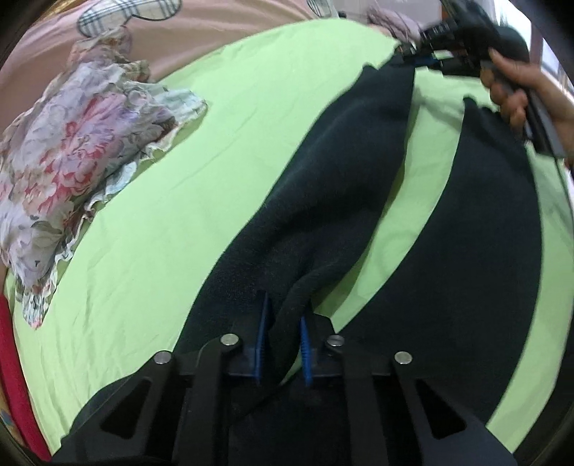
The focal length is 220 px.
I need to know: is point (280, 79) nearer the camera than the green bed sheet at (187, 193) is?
no
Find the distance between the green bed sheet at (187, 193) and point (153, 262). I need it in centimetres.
7.6 centimetres
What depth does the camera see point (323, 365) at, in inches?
2.7 inches
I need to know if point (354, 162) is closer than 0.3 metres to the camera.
yes
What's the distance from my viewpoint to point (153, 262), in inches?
6.8 inches
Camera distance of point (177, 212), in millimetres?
194 millimetres
